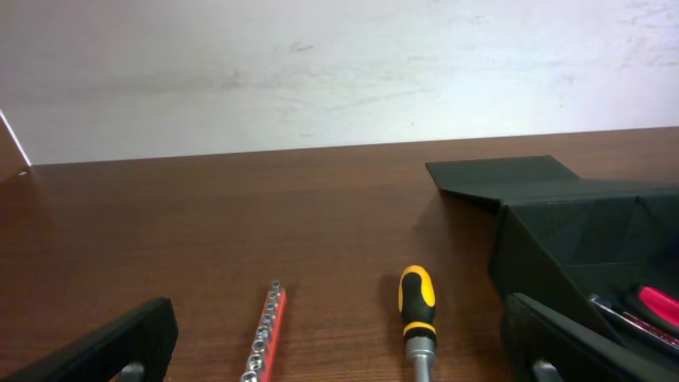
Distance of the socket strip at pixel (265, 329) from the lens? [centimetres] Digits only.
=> 26.9
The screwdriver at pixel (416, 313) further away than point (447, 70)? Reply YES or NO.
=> NO
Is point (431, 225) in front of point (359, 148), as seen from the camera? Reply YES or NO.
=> YES
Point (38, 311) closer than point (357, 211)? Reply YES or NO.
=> YES
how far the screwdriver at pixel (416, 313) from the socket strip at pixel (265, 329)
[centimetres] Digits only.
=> 11.9
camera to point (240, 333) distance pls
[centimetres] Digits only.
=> 29.1
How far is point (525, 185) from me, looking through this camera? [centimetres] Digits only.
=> 47.5
